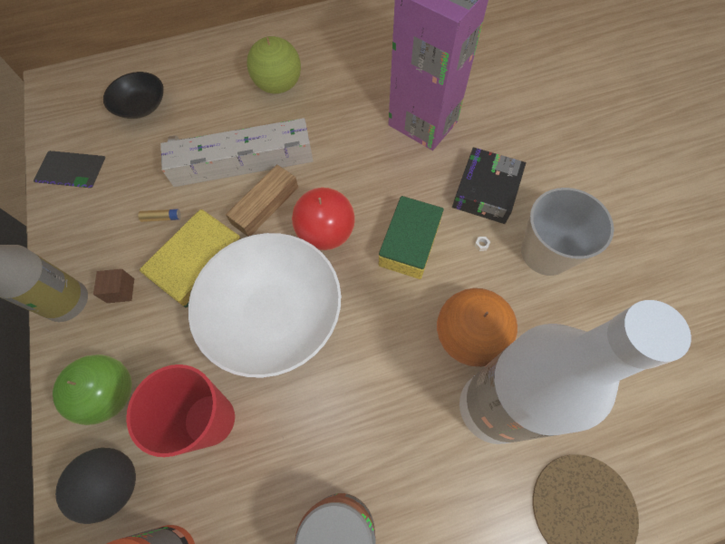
Q1. Range to the card @ 70,169?
Options: 1.081 metres | 0.357 metres | 1.882 metres | 0.621 metres
A1. 0.621 metres

Q2. Distance from the card @ 70,169 to the bowl @ 133,95?
Options: 0.284 metres | 0.145 metres
A2. 0.145 metres

Q3. what is distance of the bowl @ 133,95 to the camera
Options: 0.669 metres | 1.233 metres
A3. 0.669 metres

Q4. Hey, which is nearer the camera, the bottle @ 568,374 or the sponge @ 188,255?
Options: the bottle | the sponge
A4. the bottle

